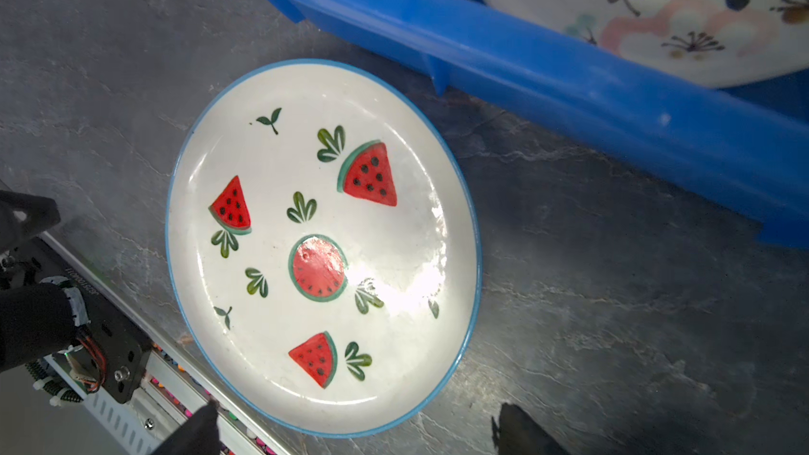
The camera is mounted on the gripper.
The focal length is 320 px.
Prompt: Where's the blue plastic bin @ (540, 92) relative to the claw, left or right?
Response: Right, I think.

Prompt: What is the up/down distance the TCP must travel in the tool frame to align with the blue plastic bin @ (540, 92)? No need to be exact.
Response: You need 8 centimetres up.

